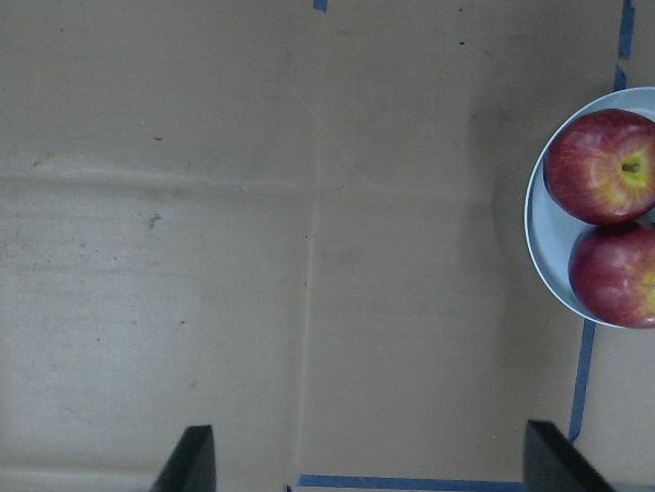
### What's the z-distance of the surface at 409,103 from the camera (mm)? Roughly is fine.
390

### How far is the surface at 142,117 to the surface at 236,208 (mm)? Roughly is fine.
96

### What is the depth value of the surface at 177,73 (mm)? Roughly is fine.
378

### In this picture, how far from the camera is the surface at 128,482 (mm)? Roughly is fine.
414

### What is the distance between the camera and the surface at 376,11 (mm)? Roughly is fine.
380

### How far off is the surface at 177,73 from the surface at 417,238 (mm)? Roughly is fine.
220

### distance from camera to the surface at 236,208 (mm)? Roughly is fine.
393

